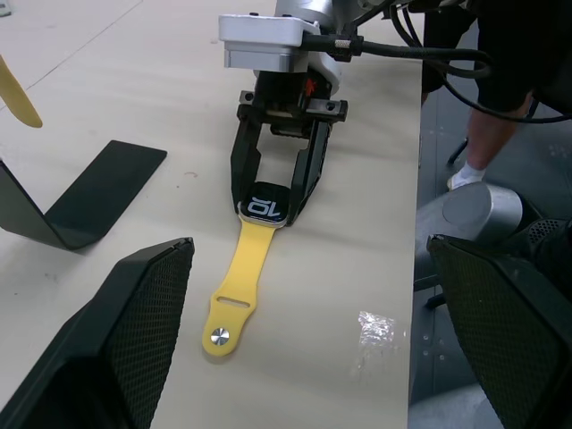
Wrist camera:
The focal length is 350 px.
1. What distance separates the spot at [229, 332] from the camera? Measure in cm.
The spot at [229, 332] has a depth from the camera of 20.5 cm.
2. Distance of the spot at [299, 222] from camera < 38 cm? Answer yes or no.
Yes.
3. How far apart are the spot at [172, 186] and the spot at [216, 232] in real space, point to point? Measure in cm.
From the spot at [172, 186] to the spot at [216, 232] it is 6.5 cm.
